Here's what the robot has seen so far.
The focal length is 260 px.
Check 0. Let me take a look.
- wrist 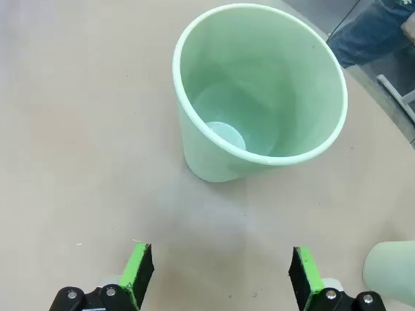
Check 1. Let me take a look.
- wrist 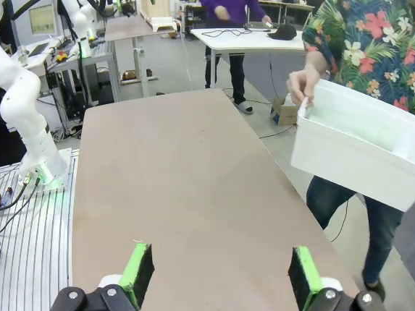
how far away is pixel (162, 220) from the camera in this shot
616mm
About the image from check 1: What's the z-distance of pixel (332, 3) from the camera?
621mm
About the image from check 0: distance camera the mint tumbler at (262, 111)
216mm
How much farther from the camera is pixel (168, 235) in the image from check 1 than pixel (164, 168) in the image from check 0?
318mm
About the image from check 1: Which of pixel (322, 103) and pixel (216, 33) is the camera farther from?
Pixel (216, 33)
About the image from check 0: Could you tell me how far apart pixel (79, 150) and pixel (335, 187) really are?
295mm
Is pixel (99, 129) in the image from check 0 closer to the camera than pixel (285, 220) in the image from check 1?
Yes
